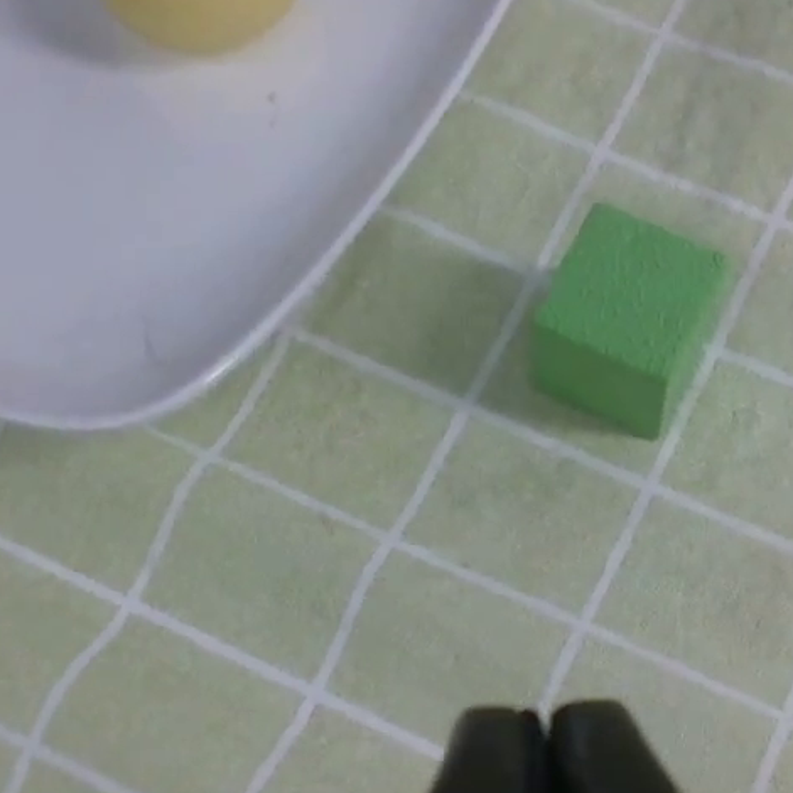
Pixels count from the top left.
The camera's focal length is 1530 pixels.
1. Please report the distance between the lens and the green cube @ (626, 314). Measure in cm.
34.0 cm
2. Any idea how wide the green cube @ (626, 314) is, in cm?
3.7 cm
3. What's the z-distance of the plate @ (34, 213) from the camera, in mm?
389 mm
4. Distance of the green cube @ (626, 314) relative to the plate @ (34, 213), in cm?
15.7 cm
